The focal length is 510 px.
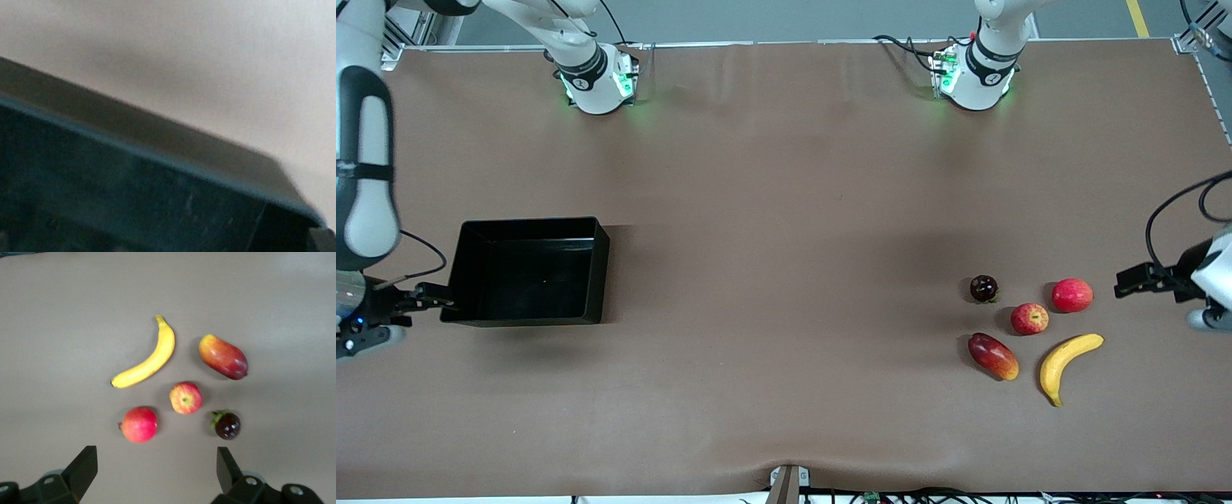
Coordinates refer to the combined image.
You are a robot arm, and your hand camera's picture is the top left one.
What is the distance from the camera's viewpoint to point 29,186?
0.401 metres

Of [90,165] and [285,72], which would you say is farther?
[90,165]

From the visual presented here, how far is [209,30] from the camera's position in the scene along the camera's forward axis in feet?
1.170

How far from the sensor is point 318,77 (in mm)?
360

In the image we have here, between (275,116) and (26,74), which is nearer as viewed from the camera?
(26,74)

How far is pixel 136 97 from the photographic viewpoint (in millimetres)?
376

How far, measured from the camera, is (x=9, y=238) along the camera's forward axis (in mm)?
415

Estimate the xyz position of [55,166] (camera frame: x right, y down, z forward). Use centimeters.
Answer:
(-8.4, 2.9, 39.5)

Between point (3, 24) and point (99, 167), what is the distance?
0.420 feet

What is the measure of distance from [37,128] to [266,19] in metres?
0.187

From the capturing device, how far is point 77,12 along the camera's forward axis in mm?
361

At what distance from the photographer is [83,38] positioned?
1.202 ft

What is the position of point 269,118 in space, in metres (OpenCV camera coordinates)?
(0.075, -0.006, 0.372)

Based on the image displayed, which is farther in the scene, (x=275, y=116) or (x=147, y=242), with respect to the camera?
(x=147, y=242)

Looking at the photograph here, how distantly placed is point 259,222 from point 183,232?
58 millimetres

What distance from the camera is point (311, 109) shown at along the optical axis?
1.205 ft

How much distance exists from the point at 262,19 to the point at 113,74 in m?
0.116
